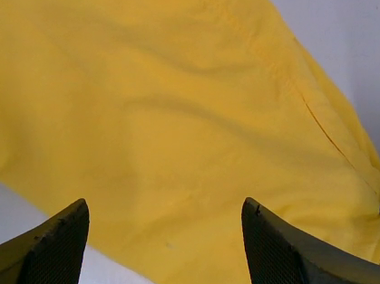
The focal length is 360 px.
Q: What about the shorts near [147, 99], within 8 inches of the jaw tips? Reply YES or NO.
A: YES.
